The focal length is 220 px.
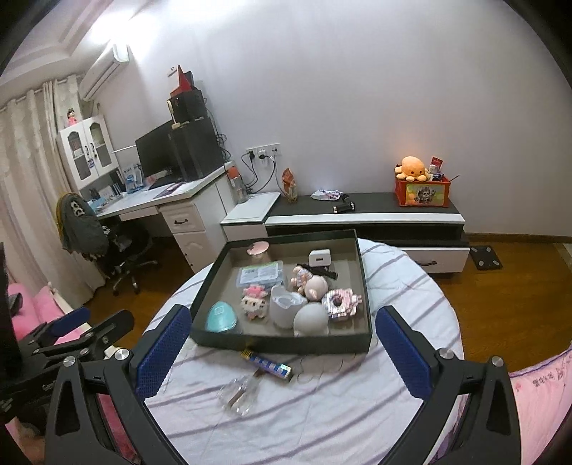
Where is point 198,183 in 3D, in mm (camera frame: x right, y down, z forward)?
(-481, -355, 1174)

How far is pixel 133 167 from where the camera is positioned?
5.821 feet

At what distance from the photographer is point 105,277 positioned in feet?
6.23

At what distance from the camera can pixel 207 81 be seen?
1.16 m

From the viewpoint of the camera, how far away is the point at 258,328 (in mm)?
340

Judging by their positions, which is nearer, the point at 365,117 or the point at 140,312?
the point at 365,117

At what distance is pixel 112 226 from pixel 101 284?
93.3cm

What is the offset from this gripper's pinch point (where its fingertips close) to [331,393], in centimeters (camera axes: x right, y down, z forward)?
(6.1, 15.0, 9.9)

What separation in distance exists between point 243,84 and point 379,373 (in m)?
1.55

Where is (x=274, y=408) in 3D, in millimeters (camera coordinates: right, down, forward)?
(-9, 208, 226)

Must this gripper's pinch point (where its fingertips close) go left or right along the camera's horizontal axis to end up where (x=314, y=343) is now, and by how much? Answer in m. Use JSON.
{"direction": "right", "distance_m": 0.040}

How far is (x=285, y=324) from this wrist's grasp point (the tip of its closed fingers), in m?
0.20

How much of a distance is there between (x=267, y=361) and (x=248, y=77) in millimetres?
1492

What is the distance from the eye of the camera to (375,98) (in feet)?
3.27

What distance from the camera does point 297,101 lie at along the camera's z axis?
44.77 inches

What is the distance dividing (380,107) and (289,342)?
4.363 ft

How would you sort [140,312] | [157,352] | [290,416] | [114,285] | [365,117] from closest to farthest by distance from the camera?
[157,352] < [290,416] < [365,117] < [140,312] < [114,285]

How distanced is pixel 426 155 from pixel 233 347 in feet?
4.77

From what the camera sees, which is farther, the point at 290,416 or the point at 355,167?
the point at 355,167

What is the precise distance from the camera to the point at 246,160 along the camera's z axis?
1463 mm

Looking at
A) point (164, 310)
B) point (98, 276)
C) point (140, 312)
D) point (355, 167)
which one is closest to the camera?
point (164, 310)

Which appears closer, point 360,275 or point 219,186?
point 360,275

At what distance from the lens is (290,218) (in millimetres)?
1270

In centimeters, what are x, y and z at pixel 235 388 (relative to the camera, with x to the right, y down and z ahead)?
(-6.4, 19.6, 25.1)

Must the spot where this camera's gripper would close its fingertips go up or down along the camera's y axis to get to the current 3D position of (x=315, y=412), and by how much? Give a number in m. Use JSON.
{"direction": "down", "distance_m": 0.168}

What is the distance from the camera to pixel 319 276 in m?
0.39

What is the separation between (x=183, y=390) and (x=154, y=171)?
5.810ft
